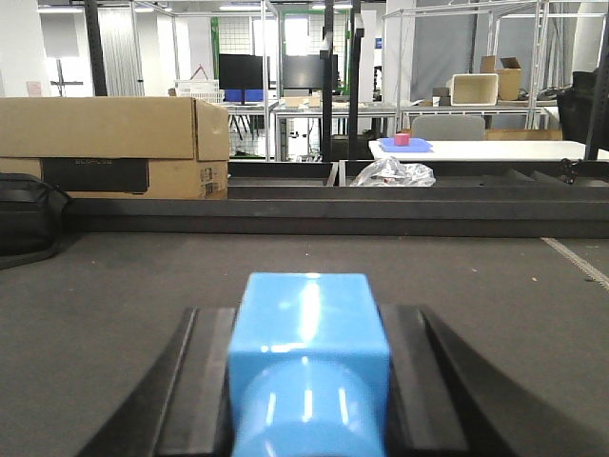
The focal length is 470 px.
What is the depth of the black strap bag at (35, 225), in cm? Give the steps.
Actual span ≈ 16.3 cm
Opposite edges: (35, 177), (35, 261)
Apparent span = 261 - 177 = 84 px
Distance = focal length * actual span / apparent span = 470 * 16.3 / 84 = 91.2 cm
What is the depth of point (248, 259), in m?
0.88
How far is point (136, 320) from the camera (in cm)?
66.9
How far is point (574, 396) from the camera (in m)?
0.50
